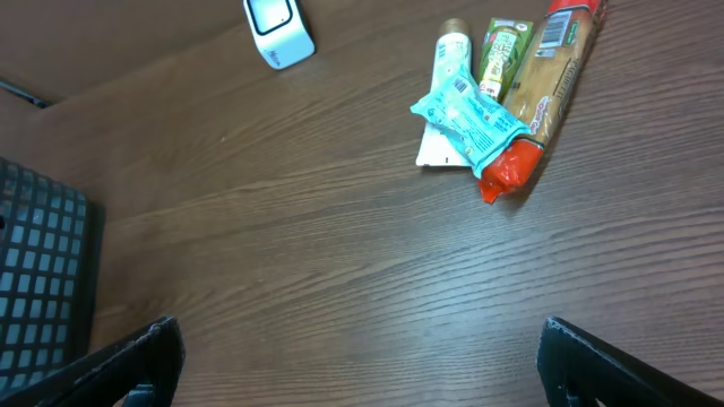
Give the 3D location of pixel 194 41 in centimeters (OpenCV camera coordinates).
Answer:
(-35.7, -34.9, 79.1)

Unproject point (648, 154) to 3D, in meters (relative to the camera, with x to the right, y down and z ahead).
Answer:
(0.323, -0.053, 0.404)

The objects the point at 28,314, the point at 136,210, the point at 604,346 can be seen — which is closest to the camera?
the point at 604,346

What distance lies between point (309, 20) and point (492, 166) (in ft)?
1.527

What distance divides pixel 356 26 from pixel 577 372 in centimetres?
64.7

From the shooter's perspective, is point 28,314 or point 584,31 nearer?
point 584,31

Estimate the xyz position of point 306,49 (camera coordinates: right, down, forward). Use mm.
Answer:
(-91, -264, 632)

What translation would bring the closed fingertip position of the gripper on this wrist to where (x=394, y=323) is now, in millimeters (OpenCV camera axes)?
(44, 115, 356)

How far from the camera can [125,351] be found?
7.3 cm

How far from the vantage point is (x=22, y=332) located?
0.537 metres

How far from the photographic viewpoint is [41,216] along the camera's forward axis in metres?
0.597

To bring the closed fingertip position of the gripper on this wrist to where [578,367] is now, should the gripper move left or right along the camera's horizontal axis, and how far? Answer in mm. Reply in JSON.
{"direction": "right", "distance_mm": 47}

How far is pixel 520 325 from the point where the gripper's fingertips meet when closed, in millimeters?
367

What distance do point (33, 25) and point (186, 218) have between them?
55.7 cm

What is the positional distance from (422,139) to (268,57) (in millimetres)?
318

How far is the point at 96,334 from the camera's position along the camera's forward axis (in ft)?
2.076

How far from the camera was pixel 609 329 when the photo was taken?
370 mm

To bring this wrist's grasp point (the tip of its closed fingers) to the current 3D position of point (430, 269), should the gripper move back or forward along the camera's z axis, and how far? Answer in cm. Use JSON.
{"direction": "forward", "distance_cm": 36.0}

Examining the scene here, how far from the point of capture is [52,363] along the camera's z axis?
568mm

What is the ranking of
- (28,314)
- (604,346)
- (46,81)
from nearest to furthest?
(604,346), (28,314), (46,81)

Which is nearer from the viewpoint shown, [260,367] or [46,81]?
[260,367]

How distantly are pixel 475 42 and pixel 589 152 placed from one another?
22.6 centimetres

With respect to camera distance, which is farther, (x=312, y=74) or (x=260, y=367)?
(x=312, y=74)

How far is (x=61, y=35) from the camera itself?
778 millimetres

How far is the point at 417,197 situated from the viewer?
490 mm

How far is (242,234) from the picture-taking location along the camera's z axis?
58.0 centimetres

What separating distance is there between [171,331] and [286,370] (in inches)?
17.30
